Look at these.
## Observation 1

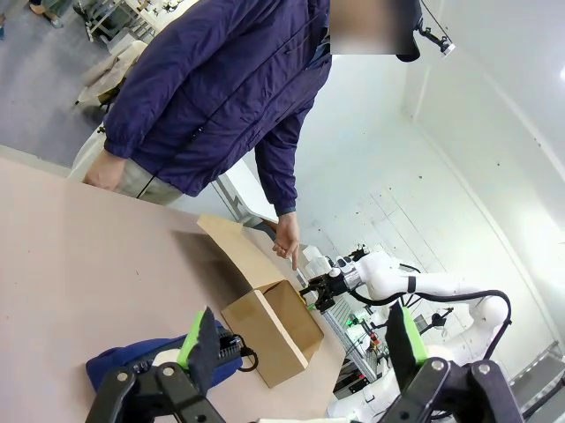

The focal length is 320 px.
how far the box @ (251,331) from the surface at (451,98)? ~276 cm
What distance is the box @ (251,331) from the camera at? Approximately 58 cm.
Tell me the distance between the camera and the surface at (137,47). Somewhere near 195 cm.
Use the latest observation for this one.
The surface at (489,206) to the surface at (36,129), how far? Around 408 cm.
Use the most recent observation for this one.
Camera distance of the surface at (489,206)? 306 cm from the camera.
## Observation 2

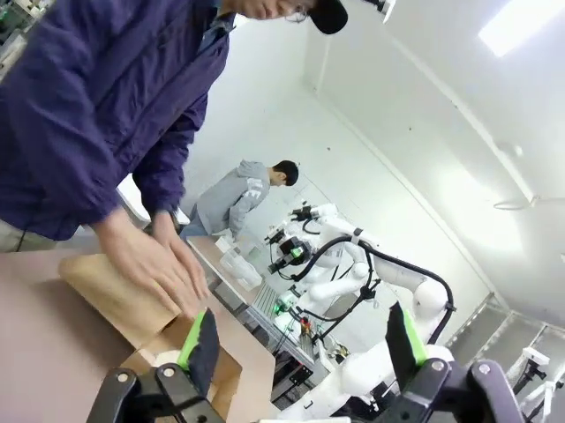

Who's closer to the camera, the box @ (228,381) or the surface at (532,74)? The nearer one is the box @ (228,381).
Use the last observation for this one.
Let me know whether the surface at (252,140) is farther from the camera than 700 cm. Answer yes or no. No.
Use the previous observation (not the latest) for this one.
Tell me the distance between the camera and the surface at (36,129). It's roughly 139 cm from the lens.
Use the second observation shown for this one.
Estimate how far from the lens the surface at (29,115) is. Roughly 30 cm from the viewpoint.
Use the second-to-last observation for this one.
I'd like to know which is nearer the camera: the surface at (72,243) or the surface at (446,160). Pretty sure it's the surface at (72,243).
